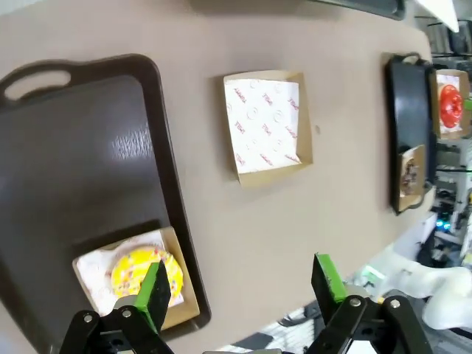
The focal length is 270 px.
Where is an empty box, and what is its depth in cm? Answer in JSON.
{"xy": [267, 125], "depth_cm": 37.7}
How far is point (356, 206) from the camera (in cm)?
51.4
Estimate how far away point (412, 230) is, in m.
1.813
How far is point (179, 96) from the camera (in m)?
0.315
